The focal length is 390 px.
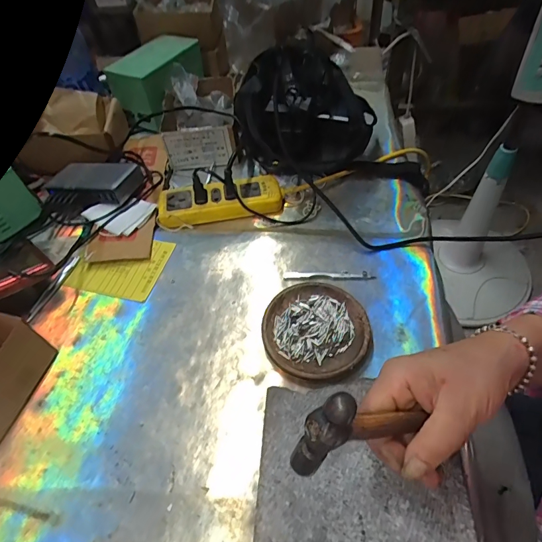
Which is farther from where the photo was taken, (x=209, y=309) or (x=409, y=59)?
(x=409, y=59)

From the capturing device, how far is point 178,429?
38.3cm

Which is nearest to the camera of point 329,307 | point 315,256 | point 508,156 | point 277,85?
point 329,307

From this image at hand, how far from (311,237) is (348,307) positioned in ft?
0.405

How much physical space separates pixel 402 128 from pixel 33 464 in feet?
3.301

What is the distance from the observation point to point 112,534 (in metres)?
0.333

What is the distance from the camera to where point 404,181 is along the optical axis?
0.581 metres

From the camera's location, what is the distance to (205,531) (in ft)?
1.082

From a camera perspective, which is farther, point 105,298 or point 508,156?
point 508,156

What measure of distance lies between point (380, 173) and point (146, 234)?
1.165 ft

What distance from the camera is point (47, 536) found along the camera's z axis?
13.27 inches

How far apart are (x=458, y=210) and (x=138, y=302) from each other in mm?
1103

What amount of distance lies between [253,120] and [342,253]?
0.229 metres

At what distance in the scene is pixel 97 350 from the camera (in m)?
0.445

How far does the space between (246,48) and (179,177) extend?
324 millimetres

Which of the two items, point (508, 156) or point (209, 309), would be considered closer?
point (209, 309)

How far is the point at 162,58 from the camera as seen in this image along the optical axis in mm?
651

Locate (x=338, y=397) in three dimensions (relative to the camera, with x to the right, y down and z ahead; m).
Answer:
(0.039, 0.073, 0.225)

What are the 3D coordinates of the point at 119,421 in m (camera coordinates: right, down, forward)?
(-0.152, 0.150, 0.392)

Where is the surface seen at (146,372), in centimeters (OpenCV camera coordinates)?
(-13.4, 10.9, 42.1)

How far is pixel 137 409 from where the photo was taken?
0.396m

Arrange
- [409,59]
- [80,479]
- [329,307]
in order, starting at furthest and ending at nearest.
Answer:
[409,59], [329,307], [80,479]

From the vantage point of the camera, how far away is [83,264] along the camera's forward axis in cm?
51.5
